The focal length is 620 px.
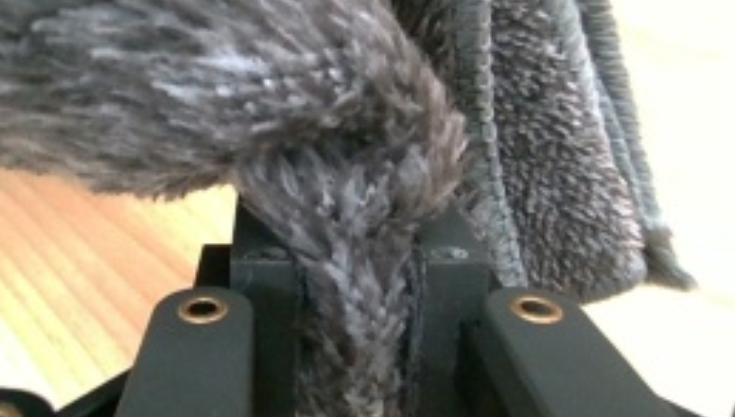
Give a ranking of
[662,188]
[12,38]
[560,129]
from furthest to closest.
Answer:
1. [662,188]
2. [560,129]
3. [12,38]

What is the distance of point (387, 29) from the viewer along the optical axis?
70 millimetres

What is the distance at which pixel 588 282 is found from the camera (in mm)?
138

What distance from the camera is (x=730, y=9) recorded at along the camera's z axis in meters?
0.211

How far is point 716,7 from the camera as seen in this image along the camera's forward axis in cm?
21.2

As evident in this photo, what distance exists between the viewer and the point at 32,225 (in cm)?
19.4

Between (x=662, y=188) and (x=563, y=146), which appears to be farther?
(x=662, y=188)

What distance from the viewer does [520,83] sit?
0.100 meters

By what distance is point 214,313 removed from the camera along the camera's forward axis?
2.81 inches

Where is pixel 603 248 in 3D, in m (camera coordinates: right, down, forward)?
(0.045, 0.007, 0.127)

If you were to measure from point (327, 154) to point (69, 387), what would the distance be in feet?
0.454

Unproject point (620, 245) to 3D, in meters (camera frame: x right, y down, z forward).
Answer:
(0.048, 0.007, 0.128)

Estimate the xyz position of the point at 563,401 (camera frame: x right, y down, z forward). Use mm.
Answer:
(18, 18, 60)

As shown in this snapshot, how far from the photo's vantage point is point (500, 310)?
7.5cm

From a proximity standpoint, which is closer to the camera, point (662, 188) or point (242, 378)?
point (242, 378)

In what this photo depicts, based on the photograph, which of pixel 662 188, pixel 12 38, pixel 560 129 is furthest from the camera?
pixel 662 188

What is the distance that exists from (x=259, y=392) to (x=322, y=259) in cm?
1.9

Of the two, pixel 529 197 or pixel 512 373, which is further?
pixel 529 197

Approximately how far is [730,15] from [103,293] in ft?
0.710

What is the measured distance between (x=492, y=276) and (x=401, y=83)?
2.8cm

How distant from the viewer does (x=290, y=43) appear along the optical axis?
0.217ft
